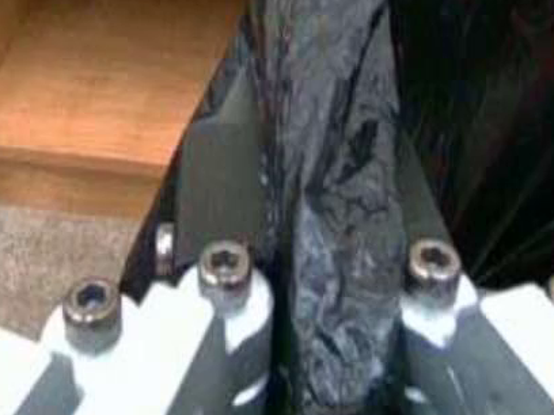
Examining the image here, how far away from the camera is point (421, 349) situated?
93mm

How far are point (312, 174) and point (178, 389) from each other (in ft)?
0.111

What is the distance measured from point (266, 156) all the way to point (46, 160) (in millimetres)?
504

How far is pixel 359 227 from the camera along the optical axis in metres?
0.097

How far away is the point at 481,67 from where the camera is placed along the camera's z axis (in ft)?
0.634

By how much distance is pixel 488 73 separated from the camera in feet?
0.640

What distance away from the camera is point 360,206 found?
3.87 inches

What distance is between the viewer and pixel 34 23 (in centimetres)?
65.8

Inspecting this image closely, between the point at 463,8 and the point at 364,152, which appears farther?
the point at 463,8

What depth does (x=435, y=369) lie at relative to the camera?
93mm

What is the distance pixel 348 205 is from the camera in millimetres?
98

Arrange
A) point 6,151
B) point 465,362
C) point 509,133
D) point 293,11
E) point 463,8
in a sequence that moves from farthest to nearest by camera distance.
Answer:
point 6,151 > point 509,133 > point 463,8 > point 293,11 > point 465,362

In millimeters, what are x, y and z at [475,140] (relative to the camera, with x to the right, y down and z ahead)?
(59, -16, 204)

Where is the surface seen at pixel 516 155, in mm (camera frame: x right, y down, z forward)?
(73, -13, 208)

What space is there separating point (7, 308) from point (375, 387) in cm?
52.2

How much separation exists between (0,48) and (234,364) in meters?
0.598

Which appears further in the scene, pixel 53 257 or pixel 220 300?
pixel 53 257

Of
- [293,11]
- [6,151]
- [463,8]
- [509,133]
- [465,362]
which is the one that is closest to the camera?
[465,362]

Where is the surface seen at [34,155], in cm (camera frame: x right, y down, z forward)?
(-21.3, -3.5, 56.7)

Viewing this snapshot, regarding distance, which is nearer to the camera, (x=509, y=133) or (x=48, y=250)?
(x=509, y=133)

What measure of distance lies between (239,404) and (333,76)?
0.129 ft

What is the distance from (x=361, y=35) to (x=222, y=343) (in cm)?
4.3

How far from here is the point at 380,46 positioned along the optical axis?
0.109 metres
